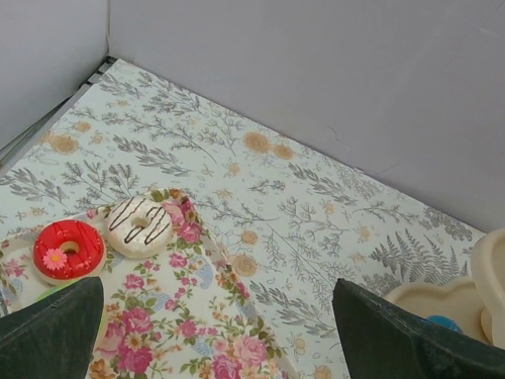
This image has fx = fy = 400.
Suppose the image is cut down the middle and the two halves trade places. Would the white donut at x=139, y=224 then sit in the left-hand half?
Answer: No
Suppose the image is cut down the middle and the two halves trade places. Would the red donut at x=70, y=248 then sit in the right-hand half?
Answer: Yes
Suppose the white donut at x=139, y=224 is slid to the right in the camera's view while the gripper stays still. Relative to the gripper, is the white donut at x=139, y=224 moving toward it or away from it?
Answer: Toward it
